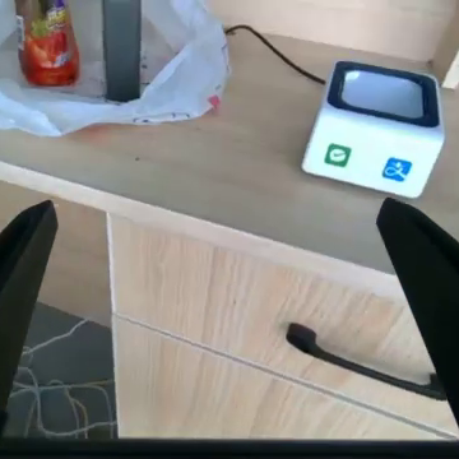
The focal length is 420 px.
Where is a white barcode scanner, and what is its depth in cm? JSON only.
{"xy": [376, 128], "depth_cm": 30.7}
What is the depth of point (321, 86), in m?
0.48
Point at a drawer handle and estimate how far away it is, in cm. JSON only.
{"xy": [358, 364], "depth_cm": 33.8}
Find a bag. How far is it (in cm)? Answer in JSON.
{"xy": [165, 94], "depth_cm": 35.8}
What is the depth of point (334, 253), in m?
0.29
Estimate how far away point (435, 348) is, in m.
0.10
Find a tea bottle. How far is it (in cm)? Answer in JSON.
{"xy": [46, 37], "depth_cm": 40.7}
